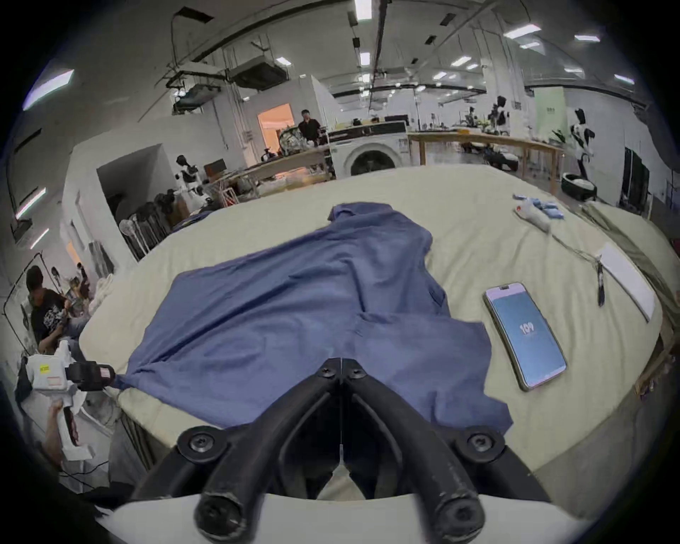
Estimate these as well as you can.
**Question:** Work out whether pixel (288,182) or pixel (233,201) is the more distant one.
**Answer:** Pixel (233,201).

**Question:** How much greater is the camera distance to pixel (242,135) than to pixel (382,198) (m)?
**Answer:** 4.16 meters.

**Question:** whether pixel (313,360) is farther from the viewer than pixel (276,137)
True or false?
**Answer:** False.

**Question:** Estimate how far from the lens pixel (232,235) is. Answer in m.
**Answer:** 0.65 meters.

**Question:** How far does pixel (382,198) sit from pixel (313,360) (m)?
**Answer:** 0.54 meters.

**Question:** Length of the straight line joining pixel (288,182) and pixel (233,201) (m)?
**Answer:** 3.02 meters.

